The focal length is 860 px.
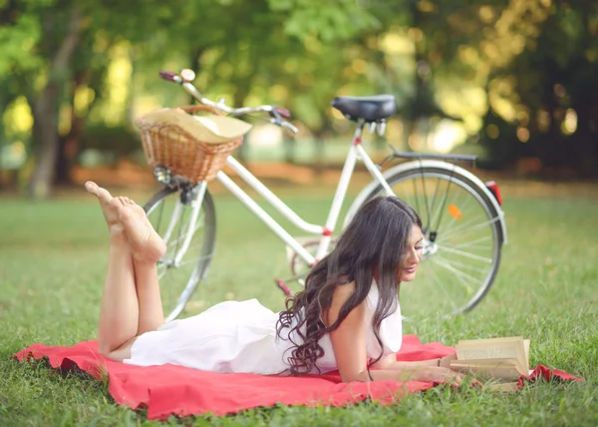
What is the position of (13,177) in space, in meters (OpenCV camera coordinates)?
(-7.68, -0.98, 23.05)

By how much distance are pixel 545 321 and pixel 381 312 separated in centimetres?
170

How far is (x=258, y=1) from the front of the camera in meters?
11.6

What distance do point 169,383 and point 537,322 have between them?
2352mm

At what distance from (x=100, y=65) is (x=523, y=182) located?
35.7 feet

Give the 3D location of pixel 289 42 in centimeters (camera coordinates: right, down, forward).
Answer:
(-15, -274, 1375)

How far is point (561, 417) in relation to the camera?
10.4ft

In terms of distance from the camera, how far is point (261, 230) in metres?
12.1

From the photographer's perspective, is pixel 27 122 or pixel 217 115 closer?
pixel 217 115

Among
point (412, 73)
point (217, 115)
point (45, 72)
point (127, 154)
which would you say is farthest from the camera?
point (412, 73)

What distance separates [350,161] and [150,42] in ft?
48.2

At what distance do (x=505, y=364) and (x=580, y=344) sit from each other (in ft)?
2.66

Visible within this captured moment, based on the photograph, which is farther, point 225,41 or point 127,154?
point 127,154

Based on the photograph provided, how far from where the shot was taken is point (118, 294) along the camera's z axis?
3918 millimetres

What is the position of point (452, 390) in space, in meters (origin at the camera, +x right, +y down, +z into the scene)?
(0.64, 0.73, 3.55)

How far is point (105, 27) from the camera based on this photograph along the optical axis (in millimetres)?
12820

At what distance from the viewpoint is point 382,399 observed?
11.1 ft

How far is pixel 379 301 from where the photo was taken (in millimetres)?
3566

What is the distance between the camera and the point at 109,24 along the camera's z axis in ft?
41.4

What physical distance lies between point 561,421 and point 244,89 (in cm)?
1964

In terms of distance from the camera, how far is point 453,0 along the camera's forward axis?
725 inches

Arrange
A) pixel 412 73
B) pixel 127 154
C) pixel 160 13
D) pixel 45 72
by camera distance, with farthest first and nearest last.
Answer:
pixel 412 73, pixel 127 154, pixel 45 72, pixel 160 13

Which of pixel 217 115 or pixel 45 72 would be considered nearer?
pixel 217 115
